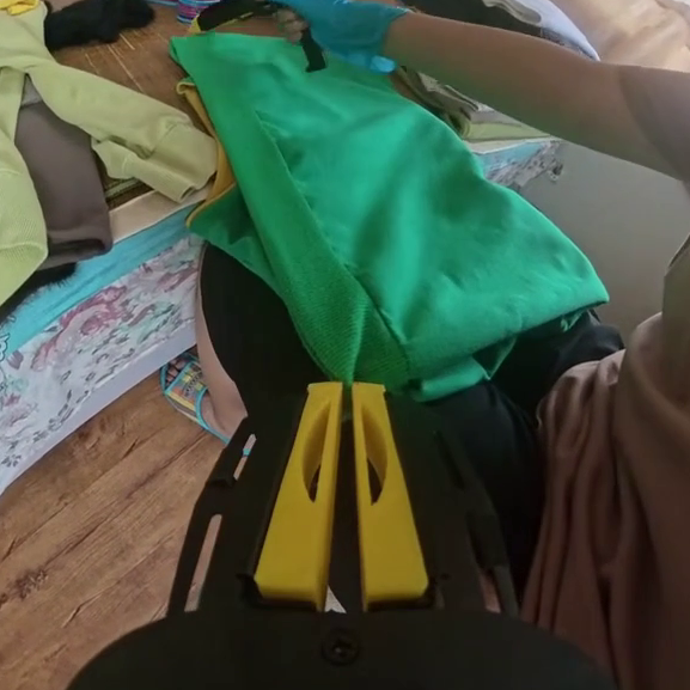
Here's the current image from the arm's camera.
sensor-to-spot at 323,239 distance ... 0.290 m
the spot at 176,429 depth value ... 0.894 m
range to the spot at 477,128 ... 0.646 m
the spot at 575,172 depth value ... 1.472 m
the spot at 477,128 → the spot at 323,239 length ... 0.621 m
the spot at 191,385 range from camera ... 0.833 m
